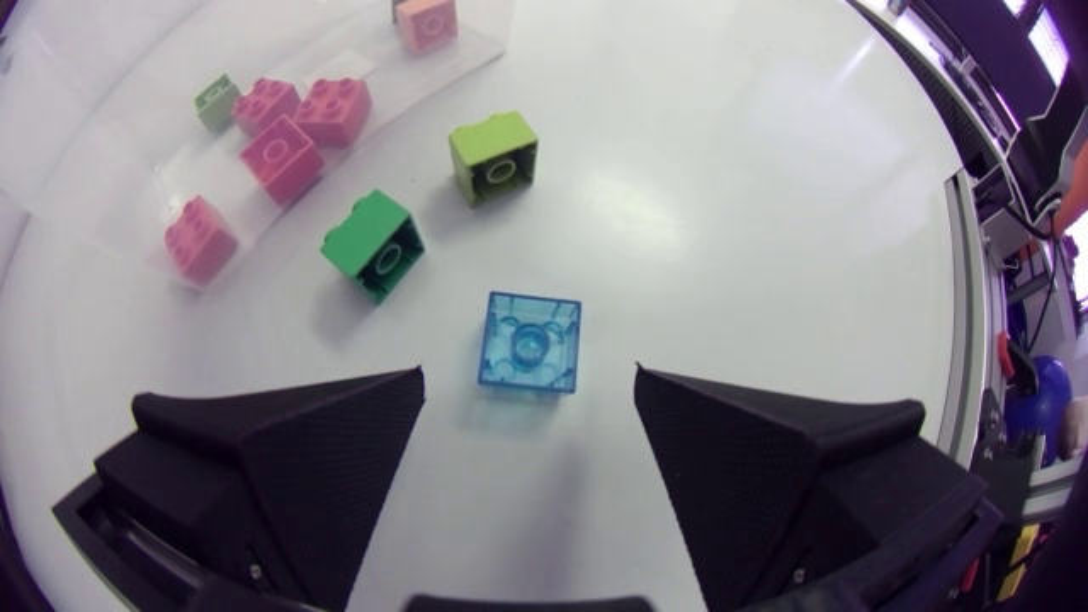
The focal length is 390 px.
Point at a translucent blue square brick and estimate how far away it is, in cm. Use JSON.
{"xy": [531, 328], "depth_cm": 13.0}
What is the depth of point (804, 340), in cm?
15.4
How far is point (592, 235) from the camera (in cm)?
16.7
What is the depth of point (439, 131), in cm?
18.3
